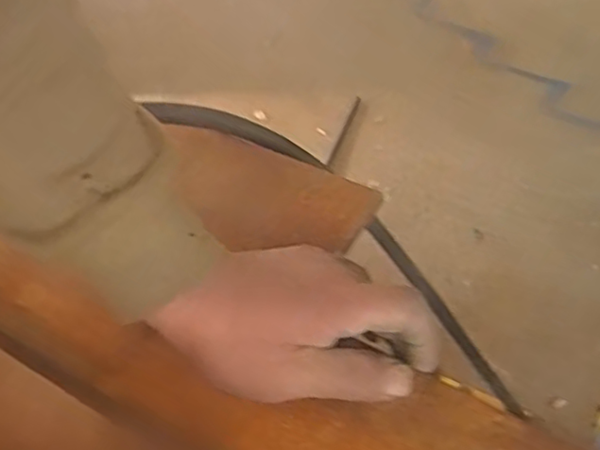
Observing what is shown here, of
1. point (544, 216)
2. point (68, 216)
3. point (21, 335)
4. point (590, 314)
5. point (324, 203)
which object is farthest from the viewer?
point (544, 216)

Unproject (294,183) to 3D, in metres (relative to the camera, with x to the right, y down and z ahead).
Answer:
(-0.004, -0.030, 0.451)

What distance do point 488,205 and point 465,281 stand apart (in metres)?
0.226

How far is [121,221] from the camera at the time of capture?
30.4 centimetres

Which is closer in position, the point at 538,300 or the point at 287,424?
the point at 287,424

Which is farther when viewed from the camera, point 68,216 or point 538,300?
point 538,300

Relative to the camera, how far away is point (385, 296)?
316 mm

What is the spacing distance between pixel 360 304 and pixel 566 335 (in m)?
1.164

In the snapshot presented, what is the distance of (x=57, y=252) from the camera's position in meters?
0.319

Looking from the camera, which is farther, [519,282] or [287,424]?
[519,282]

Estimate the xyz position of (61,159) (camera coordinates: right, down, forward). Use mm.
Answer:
(-110, -31, 294)

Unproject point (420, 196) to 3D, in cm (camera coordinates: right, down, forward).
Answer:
(32.0, -7.6, 161.9)

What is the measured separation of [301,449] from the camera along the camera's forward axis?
0.317m

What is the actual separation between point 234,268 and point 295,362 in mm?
64

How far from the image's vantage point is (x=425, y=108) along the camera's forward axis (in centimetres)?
186.6

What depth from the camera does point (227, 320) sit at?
0.311 meters

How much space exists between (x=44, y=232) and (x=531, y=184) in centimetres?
146.2

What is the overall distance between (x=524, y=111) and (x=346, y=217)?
1.582 meters

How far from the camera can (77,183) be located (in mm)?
295

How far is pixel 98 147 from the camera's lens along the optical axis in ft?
0.979

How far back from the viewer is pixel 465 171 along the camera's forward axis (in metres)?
1.610

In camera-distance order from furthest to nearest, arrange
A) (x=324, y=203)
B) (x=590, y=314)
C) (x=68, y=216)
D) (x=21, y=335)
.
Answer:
(x=590, y=314), (x=324, y=203), (x=21, y=335), (x=68, y=216)

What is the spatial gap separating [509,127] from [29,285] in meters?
1.552
